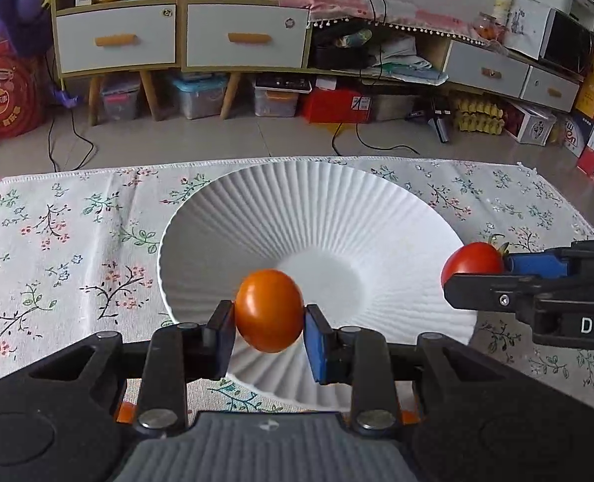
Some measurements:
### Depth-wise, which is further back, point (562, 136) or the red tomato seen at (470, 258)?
point (562, 136)

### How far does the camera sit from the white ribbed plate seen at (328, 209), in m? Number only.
0.30

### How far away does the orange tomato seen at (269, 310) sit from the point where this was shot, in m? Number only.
0.14

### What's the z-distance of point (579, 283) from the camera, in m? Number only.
0.11

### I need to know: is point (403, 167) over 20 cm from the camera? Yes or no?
Yes.

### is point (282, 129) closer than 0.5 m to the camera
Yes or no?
No.

